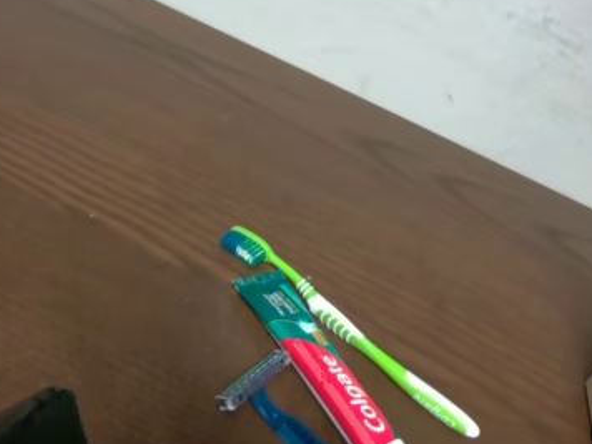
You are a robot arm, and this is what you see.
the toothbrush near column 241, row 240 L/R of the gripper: Left.
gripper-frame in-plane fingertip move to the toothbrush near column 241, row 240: Left: 51 mm, down: 84 mm.
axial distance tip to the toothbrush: 224 mm.
